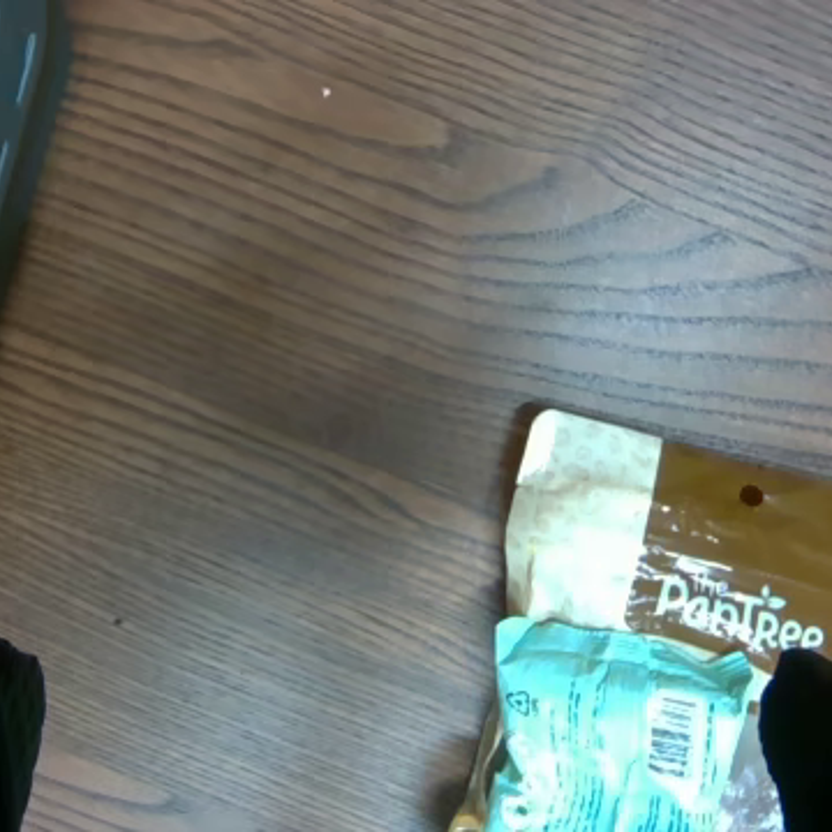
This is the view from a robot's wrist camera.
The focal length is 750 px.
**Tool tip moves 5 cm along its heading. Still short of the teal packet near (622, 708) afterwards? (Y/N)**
Y

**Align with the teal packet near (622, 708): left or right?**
To line up with the teal packet near (622, 708), the gripper must shift right.

